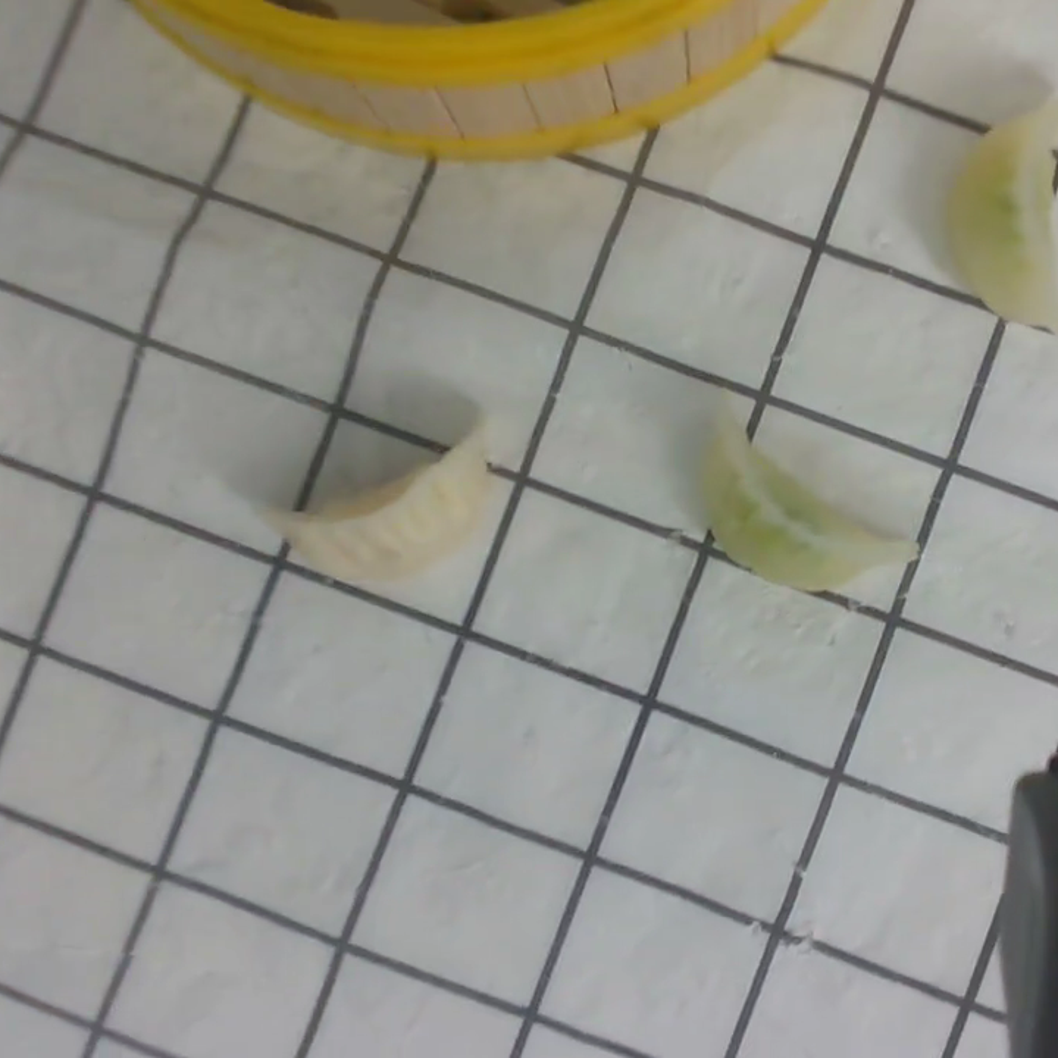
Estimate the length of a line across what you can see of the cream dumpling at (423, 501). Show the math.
Physical span ≈ 4.9 cm
Opposite edges: (302, 558), (492, 470)
Apparent span = √((492 - 302)² + (558 - 470)²) = 209 px
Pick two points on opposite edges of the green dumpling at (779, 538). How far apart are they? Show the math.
Physical span ≈ 2.3 cm
Opposite edges: (756, 573), (812, 492)
Apparent span = √((812 - 756)² + (573 - 492)²) = 98 px
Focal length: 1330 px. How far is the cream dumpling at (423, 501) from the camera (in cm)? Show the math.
Depth = focal length × physical span / apparent span = 1330 × 4.9 / 209 = 31.2 cm
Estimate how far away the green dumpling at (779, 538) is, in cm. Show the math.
Depth = focal length × physical span / apparent span = 1330 × 2.3 / 98 = 31.2 cm
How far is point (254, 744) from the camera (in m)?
0.33
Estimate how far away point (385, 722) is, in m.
0.32
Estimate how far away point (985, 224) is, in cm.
30.8
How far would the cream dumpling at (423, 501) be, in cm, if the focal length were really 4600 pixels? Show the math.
Depth = focal length × physical span / apparent span = 4600 × 4.9 / 209 = 107.8 cm
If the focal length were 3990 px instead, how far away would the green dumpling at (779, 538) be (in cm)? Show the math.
Depth = focal length × physical span / apparent span = 3990 × 2.3 / 98 = 93.6 cm
